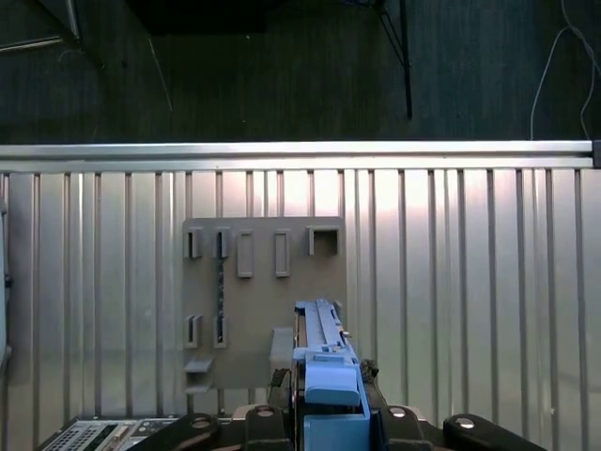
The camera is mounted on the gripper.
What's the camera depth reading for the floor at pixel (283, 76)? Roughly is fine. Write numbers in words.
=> fifty-two inches
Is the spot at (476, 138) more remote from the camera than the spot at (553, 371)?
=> yep
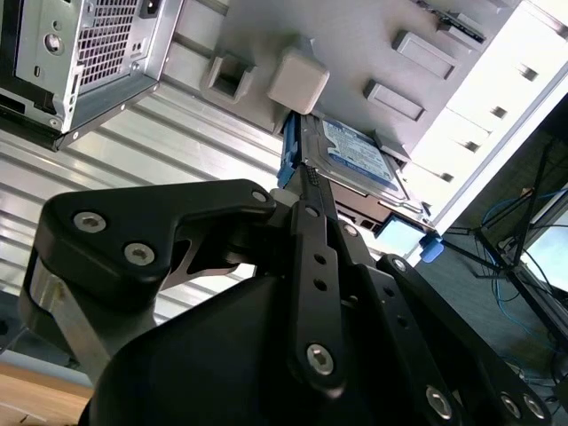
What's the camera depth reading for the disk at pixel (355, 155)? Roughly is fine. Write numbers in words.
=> eleven inches
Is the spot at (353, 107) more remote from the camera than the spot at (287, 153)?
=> yep
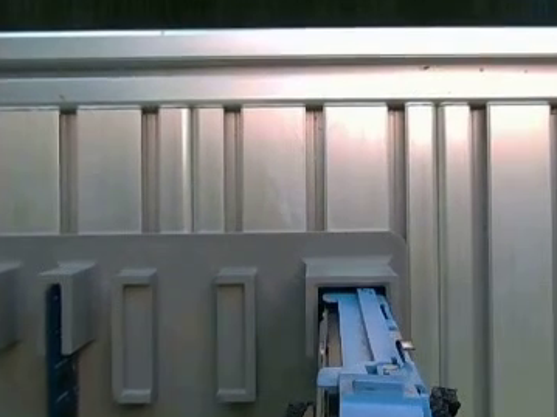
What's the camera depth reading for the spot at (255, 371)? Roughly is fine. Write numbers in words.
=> eleven inches
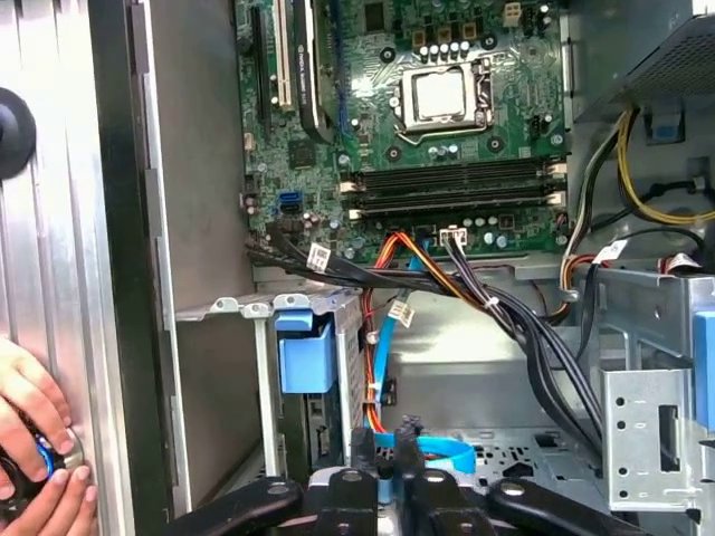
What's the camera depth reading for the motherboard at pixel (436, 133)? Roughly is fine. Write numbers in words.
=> thirteen inches
